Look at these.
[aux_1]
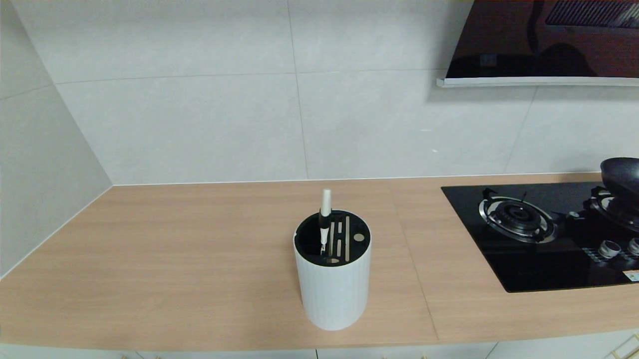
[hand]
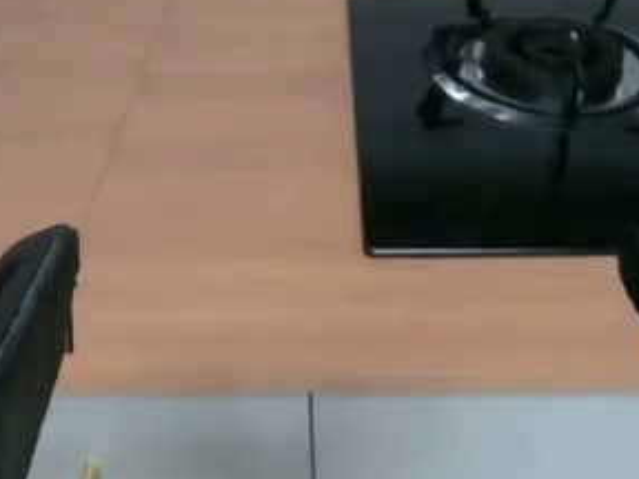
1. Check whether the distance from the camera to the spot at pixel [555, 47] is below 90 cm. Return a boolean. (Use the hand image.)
true
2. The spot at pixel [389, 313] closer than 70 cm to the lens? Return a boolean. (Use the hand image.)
true
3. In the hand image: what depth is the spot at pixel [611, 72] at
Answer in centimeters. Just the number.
64.5
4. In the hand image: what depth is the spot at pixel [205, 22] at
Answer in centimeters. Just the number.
74.4
